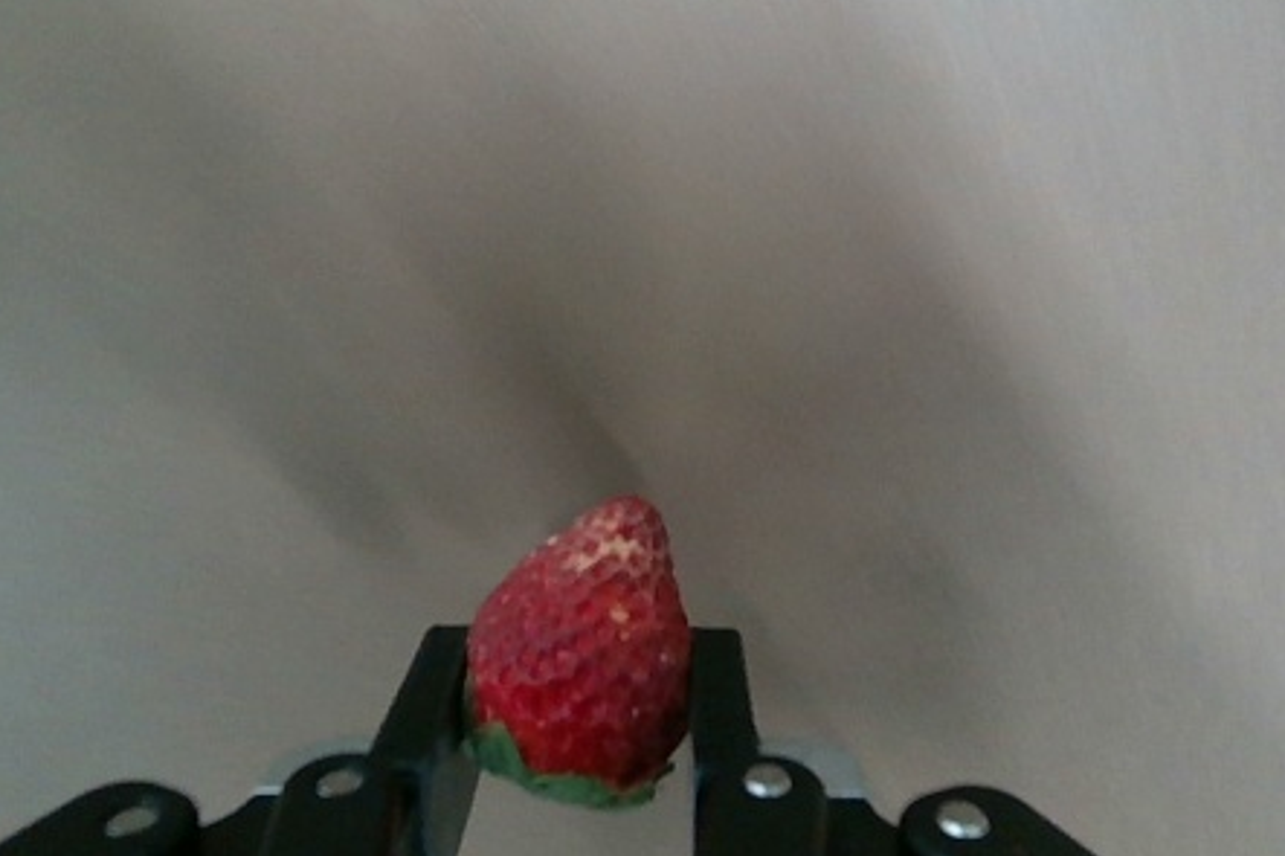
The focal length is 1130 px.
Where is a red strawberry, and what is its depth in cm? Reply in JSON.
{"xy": [578, 642], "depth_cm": 13.4}
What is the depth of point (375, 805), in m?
0.113
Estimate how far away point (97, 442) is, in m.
0.183
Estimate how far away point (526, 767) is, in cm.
13.2
